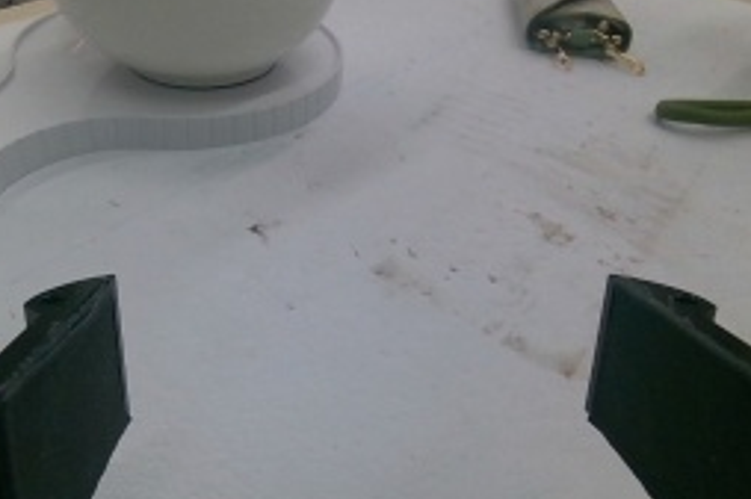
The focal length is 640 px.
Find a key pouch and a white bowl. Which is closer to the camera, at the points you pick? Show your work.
Key pouch: pixel (575, 22), depth ≈ 38.5 cm
White bowl: pixel (193, 16), depth ≈ 25.3 cm
Compare the depths: 25.3 < 38.5
Closer to the camera: white bowl
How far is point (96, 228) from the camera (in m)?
0.24
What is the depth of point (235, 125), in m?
0.29
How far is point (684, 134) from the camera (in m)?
0.33
